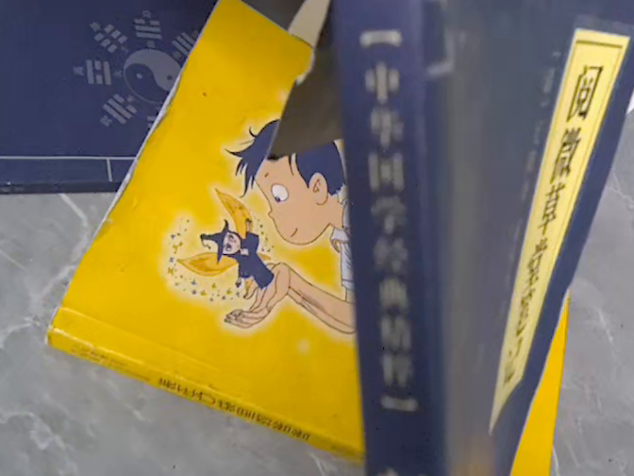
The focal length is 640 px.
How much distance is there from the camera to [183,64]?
28.7cm

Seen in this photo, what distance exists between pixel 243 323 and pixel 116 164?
77mm

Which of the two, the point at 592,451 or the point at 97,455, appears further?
the point at 592,451

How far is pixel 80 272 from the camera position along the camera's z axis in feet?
0.749

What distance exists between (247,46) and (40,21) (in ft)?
0.260

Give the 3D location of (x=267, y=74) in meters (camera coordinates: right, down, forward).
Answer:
(-0.018, -0.065, 0.275)

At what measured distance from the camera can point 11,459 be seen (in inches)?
8.59

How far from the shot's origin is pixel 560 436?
0.303 meters

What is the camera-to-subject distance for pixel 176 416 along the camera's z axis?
241 mm

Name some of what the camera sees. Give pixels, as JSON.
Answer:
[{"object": "navy book", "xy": [395, 216]}]

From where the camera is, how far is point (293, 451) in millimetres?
251

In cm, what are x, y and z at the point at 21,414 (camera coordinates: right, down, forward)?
(-9.3, 5.3, 22.4)

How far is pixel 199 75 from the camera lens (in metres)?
0.262

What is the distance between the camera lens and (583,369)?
0.326 meters

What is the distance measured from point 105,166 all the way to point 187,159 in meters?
0.032

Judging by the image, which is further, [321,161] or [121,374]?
[321,161]

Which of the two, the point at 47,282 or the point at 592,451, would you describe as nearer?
the point at 47,282

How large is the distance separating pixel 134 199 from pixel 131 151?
0.031 m
